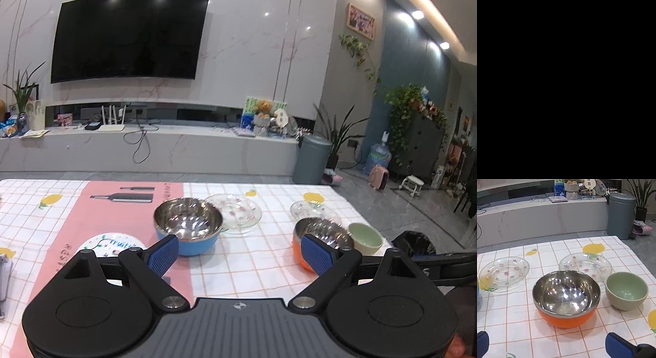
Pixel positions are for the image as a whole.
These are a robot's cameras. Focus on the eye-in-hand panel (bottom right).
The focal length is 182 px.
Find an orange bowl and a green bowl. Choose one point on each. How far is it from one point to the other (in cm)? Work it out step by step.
Orange bowl: at (565, 296), depth ≈ 35.9 cm
Green bowl: at (626, 293), depth ≈ 38.9 cm
Difference in the image plane ≈ 14.4 cm
Depth difference = 38.9 - 35.9 = 3.0 cm
Straight-line distance = sqrt(difference in the image plane^2 + depth difference^2) = sqrt(14.4^2 + 3.0^2) = 14.7 cm
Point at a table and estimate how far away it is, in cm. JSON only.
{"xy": [574, 352], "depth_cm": 30.8}
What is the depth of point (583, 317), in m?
0.30
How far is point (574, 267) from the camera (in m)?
0.49
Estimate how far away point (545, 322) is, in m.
0.37
